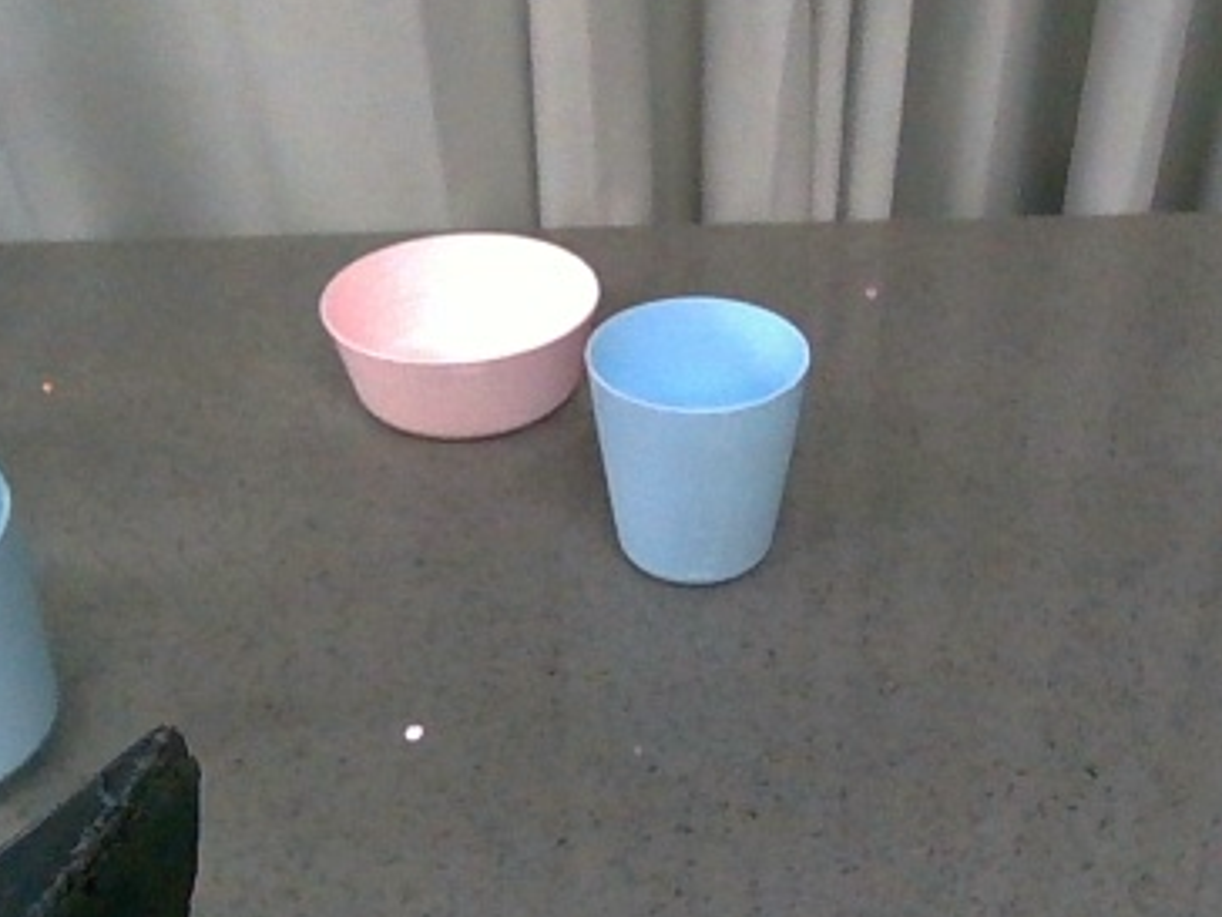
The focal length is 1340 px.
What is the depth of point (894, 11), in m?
0.677
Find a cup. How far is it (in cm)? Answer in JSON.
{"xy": [696, 377], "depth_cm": 50.0}
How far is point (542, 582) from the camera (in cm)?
48.5
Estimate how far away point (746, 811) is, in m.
0.395
